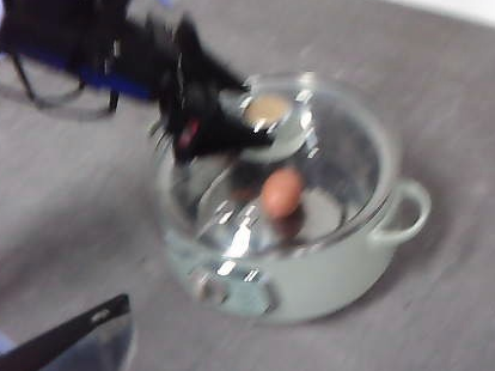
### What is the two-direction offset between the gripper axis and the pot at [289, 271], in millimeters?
It's 22 mm to the left and 146 mm down.

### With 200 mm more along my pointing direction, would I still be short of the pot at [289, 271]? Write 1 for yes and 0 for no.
1

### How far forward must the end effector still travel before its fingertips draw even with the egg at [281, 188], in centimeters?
It's 40.4 cm.

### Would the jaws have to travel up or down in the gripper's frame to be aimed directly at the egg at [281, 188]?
It's down.

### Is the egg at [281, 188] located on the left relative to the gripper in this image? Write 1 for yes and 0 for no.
1

